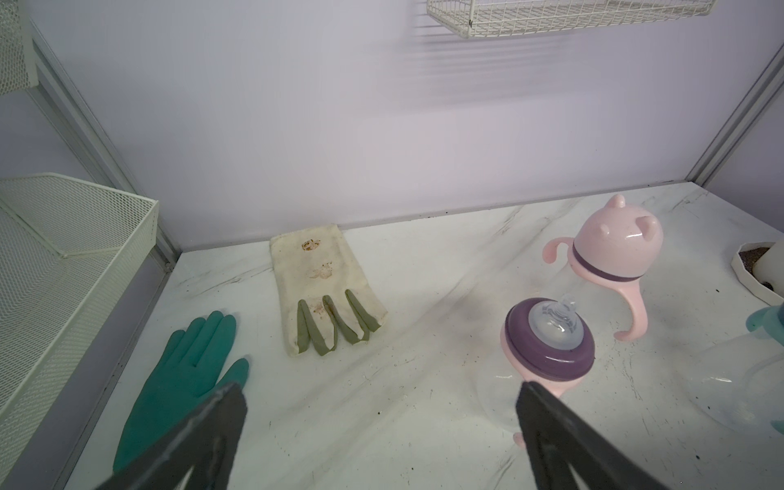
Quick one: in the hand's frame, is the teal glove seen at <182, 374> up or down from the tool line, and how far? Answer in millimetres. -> It's 199 mm down in the gripper's frame.
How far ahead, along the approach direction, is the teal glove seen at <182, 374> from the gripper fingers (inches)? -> 6.7 in.
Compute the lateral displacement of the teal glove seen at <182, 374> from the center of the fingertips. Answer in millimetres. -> Maybe 247 mm left.
